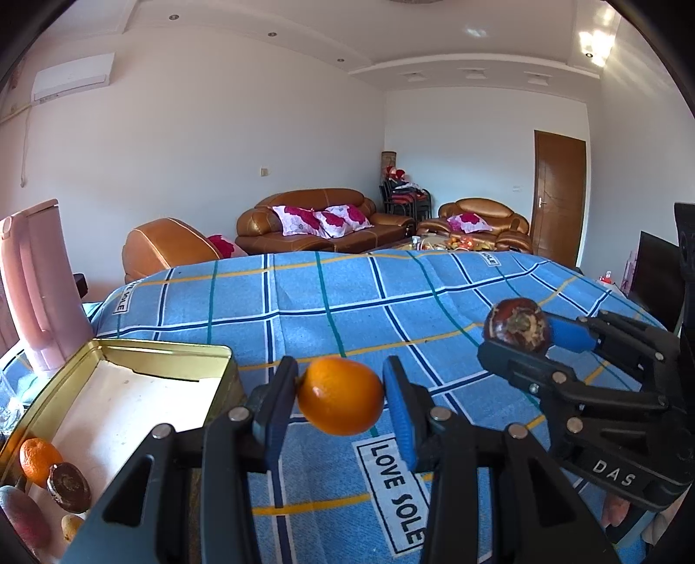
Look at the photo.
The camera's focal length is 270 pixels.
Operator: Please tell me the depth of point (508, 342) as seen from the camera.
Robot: 11.5 cm
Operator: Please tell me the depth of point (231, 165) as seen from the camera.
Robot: 227.2 cm
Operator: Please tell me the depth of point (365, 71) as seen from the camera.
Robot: 289.0 cm
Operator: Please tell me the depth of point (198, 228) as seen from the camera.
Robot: 221.0 cm
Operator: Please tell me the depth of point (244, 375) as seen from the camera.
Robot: 24.7 cm
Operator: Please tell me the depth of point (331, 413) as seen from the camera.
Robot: 9.8 cm
